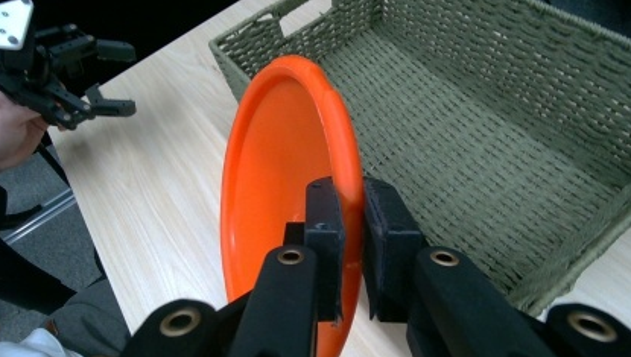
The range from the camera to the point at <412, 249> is 0.074 meters.
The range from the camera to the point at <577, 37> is 0.303 meters.
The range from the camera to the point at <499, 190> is 0.352 meters.
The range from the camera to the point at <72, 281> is 1.155 meters.
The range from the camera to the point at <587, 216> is 0.324 meters.
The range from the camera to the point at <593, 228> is 0.259 meters.
